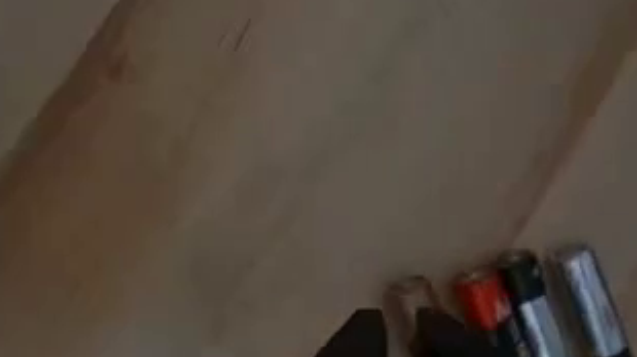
Depth to the batteries at pixel (539, 316), please. Reply in plain English.
Looks like 21.1 cm.

Give the depth of point (506, 9) relative to the camera. Reply in plain English.
Depth: 22.2 cm.

Measure the batteries at pixel (539, 316) to point (506, 11), straight line. Reply in plain English.
Just about 10.1 cm.

What's the range from the camera to point (307, 232)? Reply in plain English.
Point (307, 232) sits about 20.2 cm away.

depth of point (506, 11)
Reply in plain English.
The depth is 22.2 cm.

Distance of point (103, 85) from the lens? Reply in plain English.
It's roughly 18.6 cm from the lens.

